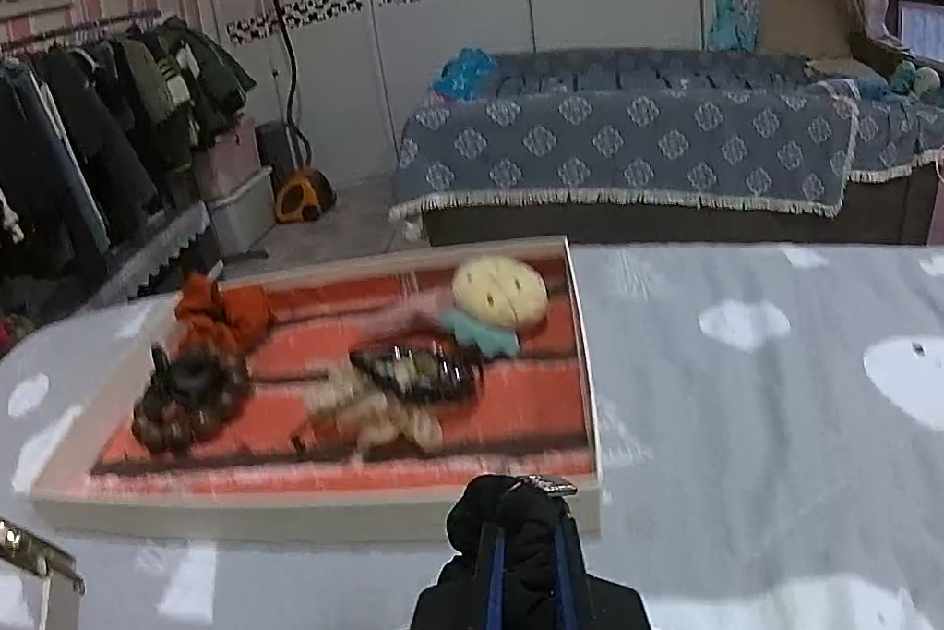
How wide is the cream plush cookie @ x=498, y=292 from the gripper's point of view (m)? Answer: Width-wise, the cream plush cookie @ x=498, y=292 comes in at 0.061 meters.
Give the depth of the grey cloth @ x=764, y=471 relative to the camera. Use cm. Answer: Relative to the camera, the grey cloth @ x=764, y=471 sits at a depth of 25.3 centimeters.
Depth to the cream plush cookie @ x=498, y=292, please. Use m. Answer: Relative to the camera, the cream plush cookie @ x=498, y=292 sits at a depth of 0.348 meters.
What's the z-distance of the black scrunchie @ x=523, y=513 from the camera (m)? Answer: The range from the camera to the black scrunchie @ x=523, y=513 is 0.124 meters.
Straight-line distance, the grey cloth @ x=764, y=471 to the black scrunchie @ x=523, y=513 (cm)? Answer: The real-world distance between the grey cloth @ x=764, y=471 and the black scrunchie @ x=523, y=513 is approximately 17.3 centimeters.
